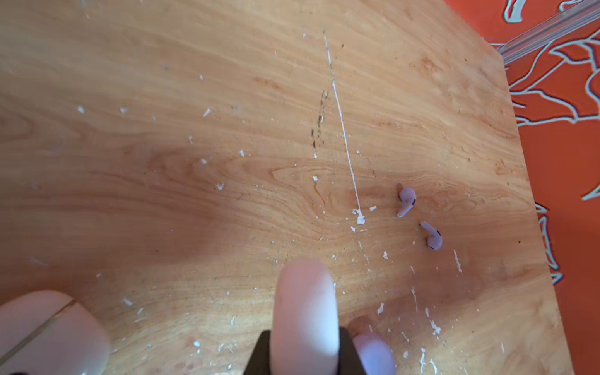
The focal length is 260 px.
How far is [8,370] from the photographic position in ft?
0.290

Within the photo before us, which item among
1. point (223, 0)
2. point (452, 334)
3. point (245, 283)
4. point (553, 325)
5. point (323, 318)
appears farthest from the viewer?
point (553, 325)

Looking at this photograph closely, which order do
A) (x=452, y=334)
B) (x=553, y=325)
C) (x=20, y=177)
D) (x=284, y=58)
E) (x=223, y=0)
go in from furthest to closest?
(x=553, y=325)
(x=452, y=334)
(x=284, y=58)
(x=223, y=0)
(x=20, y=177)

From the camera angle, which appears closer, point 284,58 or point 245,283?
point 245,283

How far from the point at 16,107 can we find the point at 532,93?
87.2 cm

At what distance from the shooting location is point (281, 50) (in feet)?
0.731

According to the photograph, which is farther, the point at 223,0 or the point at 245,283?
the point at 223,0

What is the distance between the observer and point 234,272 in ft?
0.531

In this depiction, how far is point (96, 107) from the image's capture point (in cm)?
13.9

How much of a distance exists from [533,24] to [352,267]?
0.734 m

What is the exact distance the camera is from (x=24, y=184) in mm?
117

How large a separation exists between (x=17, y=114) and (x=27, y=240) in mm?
55

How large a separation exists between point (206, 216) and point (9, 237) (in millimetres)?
83

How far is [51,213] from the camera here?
121 mm

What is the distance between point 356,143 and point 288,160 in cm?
8.3

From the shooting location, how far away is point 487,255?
371 mm

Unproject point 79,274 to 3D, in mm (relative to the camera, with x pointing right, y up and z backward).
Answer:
(-104, -38, -121)

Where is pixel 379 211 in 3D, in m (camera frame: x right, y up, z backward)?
(0.079, -0.022, -0.255)

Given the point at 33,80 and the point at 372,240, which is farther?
the point at 372,240

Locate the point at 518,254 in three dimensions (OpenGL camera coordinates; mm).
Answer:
(374, -108, -441)

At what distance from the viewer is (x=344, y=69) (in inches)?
10.52

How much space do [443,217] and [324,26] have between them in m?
0.248

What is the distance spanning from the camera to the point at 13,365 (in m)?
0.089
